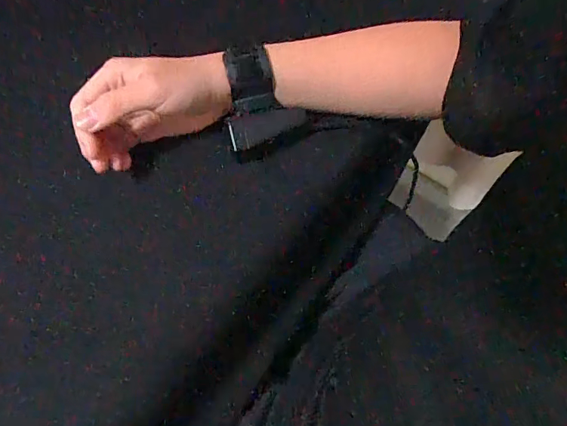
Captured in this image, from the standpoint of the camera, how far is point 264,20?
1.947 feet

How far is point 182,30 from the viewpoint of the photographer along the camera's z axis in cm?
61.0

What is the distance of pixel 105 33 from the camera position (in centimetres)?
63.8

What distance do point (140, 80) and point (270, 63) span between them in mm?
107

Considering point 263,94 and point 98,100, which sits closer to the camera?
point 98,100

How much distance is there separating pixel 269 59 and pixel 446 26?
0.161 metres

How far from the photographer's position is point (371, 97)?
401 mm

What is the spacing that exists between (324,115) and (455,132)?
0.375 ft

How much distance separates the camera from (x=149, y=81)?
0.316 metres

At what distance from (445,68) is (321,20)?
0.879 feet

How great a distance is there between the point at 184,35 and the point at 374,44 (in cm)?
33.6

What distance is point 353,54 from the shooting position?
388 mm

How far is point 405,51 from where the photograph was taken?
39.6 centimetres

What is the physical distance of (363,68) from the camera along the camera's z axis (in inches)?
15.47

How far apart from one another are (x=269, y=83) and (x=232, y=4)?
25.5 centimetres

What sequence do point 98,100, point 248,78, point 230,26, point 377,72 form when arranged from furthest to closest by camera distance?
point 230,26
point 377,72
point 248,78
point 98,100

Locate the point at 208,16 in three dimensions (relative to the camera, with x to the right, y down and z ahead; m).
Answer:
(-0.101, -0.269, 0.581)

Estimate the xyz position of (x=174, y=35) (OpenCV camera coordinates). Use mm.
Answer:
(-157, -260, 618)

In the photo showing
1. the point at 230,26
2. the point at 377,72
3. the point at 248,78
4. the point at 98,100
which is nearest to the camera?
the point at 98,100

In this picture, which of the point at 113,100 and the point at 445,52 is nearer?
the point at 113,100

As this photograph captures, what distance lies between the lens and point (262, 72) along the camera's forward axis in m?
0.362

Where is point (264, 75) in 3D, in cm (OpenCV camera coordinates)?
(-1.6, -11.7, 36.4)
